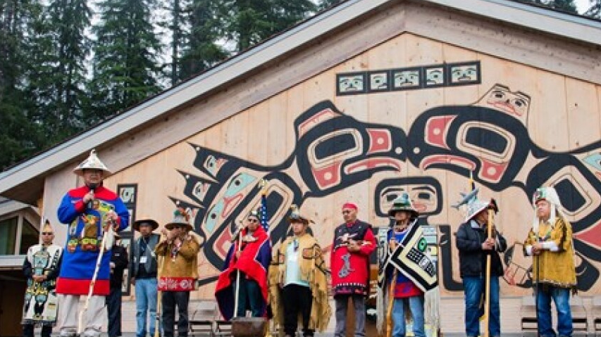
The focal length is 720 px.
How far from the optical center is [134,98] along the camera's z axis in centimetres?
2953

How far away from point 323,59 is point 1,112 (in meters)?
18.7

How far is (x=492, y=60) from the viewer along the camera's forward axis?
1120 centimetres

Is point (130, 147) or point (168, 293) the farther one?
point (130, 147)

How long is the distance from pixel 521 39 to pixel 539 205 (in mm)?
3475

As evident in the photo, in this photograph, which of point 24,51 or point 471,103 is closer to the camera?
point 471,103

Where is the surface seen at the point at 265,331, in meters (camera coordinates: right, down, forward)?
(-0.42, 2.00, 8.84)

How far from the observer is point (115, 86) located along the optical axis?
3005 centimetres

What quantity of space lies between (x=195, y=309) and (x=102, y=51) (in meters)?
22.3

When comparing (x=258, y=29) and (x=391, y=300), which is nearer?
(x=391, y=300)

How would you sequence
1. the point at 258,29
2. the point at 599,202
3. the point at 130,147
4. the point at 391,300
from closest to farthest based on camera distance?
the point at 391,300, the point at 599,202, the point at 130,147, the point at 258,29

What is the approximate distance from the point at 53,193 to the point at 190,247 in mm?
3981

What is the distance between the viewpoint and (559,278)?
831cm

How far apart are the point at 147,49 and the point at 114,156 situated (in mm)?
20797

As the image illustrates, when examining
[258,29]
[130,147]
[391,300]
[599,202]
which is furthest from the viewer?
[258,29]

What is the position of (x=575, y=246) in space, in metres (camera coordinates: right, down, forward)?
(3.86, 1.10, 10.15)

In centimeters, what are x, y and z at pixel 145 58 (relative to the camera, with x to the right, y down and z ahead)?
(-680, -482, 3178)

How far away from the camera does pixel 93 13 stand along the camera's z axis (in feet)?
114

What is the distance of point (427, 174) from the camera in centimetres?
1099

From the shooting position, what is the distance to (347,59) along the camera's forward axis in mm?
11944

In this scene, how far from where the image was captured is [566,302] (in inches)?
327

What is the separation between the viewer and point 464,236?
8628 millimetres

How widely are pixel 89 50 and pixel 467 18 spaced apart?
25.3 meters
